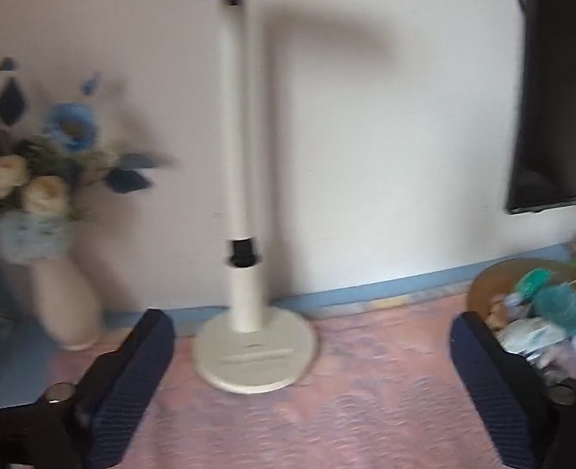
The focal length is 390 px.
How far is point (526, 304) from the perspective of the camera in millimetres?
441

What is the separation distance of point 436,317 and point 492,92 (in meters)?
0.353

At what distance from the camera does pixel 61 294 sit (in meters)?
0.458

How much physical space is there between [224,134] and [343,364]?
31.3cm

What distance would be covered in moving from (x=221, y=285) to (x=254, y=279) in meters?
0.118

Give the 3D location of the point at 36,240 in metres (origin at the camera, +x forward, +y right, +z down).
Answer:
(0.394, -0.304, 0.013)

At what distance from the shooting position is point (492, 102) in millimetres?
510

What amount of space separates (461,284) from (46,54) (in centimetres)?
70.6

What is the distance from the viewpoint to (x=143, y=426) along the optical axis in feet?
1.248

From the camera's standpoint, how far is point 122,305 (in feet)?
1.884

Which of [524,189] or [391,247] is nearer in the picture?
[524,189]

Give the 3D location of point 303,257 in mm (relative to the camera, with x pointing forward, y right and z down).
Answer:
(586, 24, 35)

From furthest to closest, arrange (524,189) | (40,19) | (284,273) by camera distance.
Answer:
1. (284,273)
2. (524,189)
3. (40,19)

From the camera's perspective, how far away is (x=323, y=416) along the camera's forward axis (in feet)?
1.308

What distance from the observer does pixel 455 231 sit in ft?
2.017

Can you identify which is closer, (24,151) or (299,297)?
(24,151)

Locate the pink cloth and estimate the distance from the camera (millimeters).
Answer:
(344, 448), 360 millimeters

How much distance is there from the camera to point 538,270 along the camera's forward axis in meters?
0.453

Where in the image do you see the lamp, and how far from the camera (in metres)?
(244, 141), 0.421 metres
